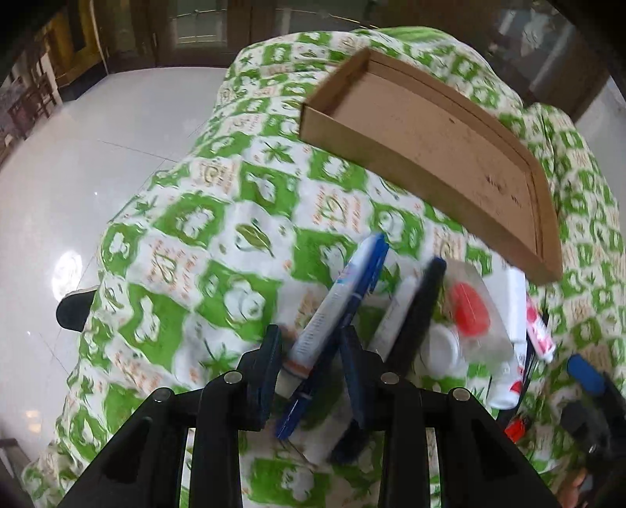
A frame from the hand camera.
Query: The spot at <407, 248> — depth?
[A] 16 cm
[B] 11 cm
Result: [A] 16 cm
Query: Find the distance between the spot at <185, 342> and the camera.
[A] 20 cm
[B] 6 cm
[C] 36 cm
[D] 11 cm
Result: [D] 11 cm
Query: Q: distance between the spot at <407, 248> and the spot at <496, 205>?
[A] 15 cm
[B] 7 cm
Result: [A] 15 cm
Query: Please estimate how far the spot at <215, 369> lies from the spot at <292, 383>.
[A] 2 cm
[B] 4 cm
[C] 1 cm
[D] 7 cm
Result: [B] 4 cm
